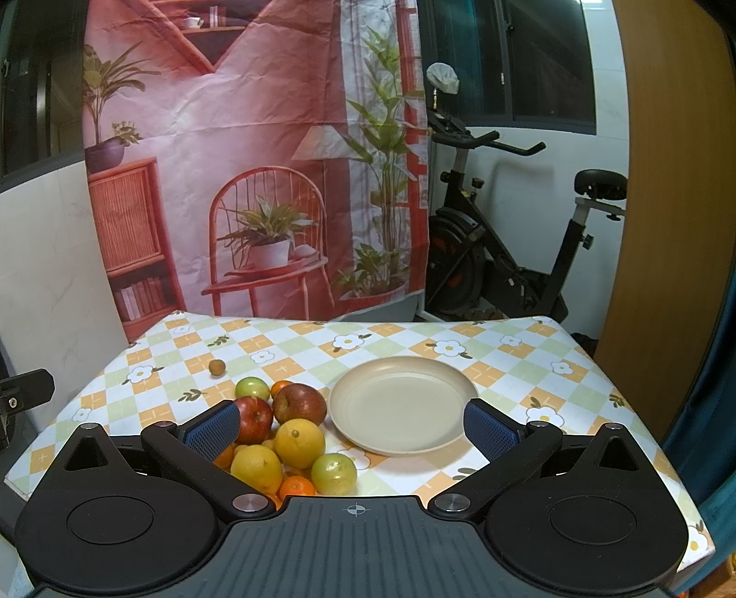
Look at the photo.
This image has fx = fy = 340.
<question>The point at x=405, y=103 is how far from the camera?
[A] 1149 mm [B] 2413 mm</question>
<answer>A</answer>
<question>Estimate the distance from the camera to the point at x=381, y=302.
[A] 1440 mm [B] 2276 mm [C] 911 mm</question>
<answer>A</answer>
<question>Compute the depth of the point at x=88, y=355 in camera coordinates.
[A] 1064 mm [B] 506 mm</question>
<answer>A</answer>
